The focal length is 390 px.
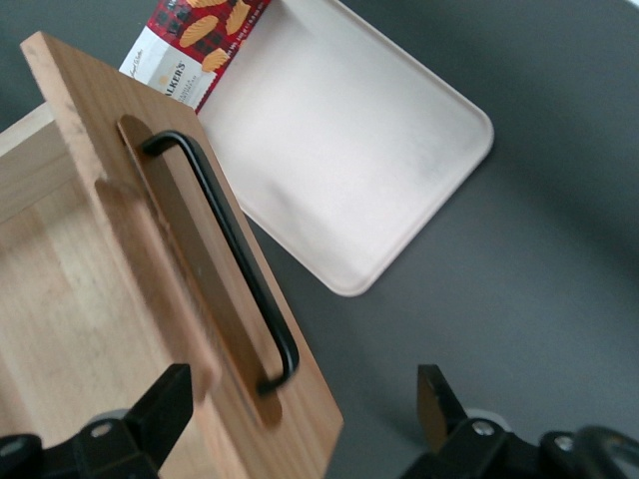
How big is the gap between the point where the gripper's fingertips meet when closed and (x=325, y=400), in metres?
0.166

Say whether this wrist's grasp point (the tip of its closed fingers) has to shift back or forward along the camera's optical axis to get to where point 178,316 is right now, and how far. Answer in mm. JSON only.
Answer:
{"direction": "forward", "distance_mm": 34}

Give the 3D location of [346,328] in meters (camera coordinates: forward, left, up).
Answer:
(0.488, -0.029, -0.113)

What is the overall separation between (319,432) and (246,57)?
43.6 centimetres

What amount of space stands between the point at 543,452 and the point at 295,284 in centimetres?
42.0

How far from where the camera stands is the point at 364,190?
46.5cm

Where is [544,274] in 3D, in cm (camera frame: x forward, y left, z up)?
(42.7, -24.6, -3.9)

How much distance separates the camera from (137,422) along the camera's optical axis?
10.7 centimetres

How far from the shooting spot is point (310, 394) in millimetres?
277

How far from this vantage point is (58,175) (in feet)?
0.909

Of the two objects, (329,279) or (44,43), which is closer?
(44,43)

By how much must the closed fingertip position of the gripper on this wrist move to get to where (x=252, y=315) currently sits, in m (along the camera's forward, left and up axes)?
(0.087, 0.036, 0.005)

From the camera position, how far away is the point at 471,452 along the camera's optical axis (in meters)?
0.087

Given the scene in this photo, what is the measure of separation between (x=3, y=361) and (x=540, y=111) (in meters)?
0.572

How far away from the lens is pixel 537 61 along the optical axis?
16.04 inches

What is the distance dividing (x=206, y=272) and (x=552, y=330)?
1.302 feet

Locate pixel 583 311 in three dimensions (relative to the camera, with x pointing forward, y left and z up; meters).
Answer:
(0.421, -0.286, -0.080)

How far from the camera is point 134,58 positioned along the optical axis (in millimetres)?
404

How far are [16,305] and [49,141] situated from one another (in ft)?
0.583

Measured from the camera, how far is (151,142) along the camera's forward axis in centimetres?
20.9

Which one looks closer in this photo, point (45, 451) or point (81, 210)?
point (45, 451)

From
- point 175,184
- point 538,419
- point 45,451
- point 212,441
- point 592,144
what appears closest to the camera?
point 45,451

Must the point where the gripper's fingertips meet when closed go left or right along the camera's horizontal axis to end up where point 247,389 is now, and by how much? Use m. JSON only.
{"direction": "left", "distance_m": 0.031}

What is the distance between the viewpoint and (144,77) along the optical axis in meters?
0.407

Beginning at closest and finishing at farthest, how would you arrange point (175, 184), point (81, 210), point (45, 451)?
point (45, 451) → point (175, 184) → point (81, 210)

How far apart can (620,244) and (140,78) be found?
0.542m

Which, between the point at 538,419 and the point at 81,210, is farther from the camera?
the point at 538,419
